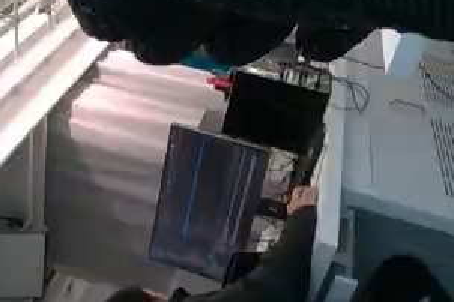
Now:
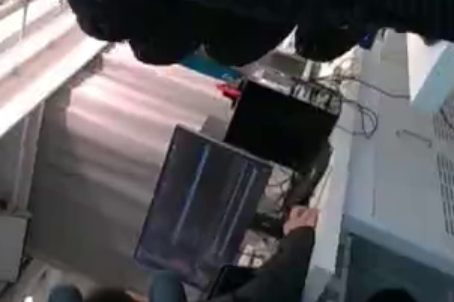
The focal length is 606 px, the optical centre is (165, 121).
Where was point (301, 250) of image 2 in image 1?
[305, 229]
